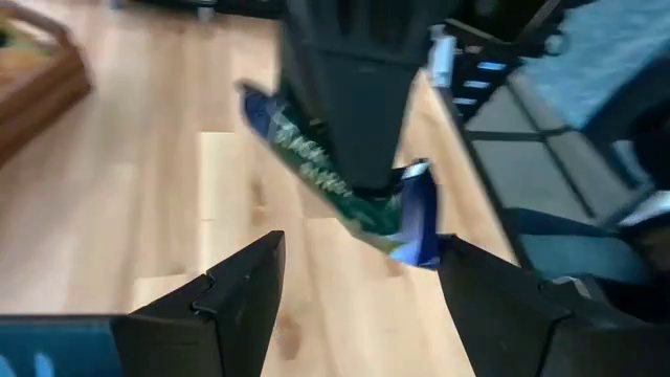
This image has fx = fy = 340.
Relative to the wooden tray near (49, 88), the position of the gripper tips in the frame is lower.
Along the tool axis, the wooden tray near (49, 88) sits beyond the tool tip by 20 cm.
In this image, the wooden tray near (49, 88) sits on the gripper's left.
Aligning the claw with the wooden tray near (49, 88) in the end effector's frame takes 25 cm left and 4 cm up.
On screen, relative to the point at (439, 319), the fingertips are higher.
